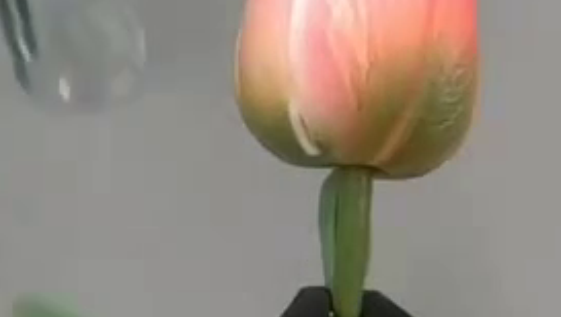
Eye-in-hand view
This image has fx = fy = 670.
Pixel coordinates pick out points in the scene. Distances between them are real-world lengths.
Please compute the straight-line distance between the spot at [418, 56] and the spot at [477, 206]. Round it. Answer: 19 centimetres
checking depth order, the spot at [169, 79] or the spot at [418, 56] nearer the camera? Answer: The spot at [418, 56]
depth of the spot at [338, 147]
Round it. Answer: 9 centimetres
What's the z-distance of the spot at [518, 101] from the camera? Round it. Answer: 29 centimetres
From the camera, how far is the spot at [549, 225]? Round it. Answer: 27 centimetres
Depth check: which is nearer the camera, the spot at [303, 64] or the spot at [477, 206]? Answer: The spot at [303, 64]
Quick check: how far is the spot at [303, 64] from the spot at [169, 79]? Round it. Answer: 20 centimetres
